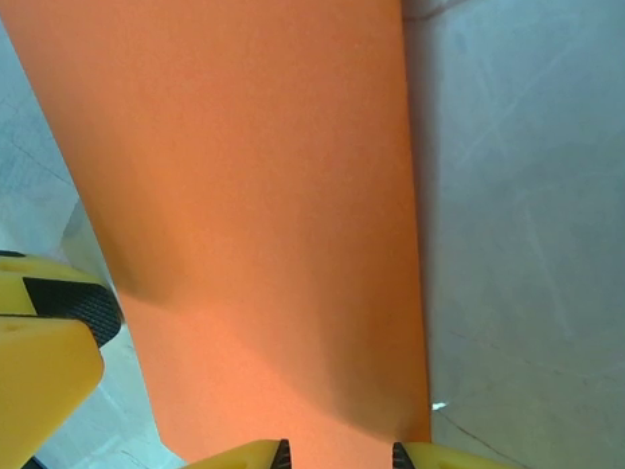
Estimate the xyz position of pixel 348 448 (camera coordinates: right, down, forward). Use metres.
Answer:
(0.007, 0.041, 0.098)

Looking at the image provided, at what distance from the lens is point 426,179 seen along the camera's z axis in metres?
0.065

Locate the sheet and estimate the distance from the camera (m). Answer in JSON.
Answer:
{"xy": [250, 184], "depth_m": 0.085}

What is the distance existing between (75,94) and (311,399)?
0.078m

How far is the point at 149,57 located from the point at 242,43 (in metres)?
0.023

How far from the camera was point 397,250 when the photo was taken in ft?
0.231

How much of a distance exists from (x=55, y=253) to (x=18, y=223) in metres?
0.024

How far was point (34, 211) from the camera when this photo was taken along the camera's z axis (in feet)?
0.528

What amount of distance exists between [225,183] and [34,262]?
9.5 centimetres

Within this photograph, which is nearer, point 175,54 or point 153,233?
point 175,54

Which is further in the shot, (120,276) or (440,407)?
(120,276)

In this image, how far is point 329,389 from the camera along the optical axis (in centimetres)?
9.4

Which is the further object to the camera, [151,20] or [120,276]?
[120,276]

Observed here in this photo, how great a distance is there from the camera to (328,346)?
0.291 ft

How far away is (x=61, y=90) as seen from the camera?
0.115 metres

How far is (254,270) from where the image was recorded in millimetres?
94

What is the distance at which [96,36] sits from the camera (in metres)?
0.098

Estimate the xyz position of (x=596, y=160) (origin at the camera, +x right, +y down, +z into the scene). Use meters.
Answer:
(0.028, -0.007, 0.051)
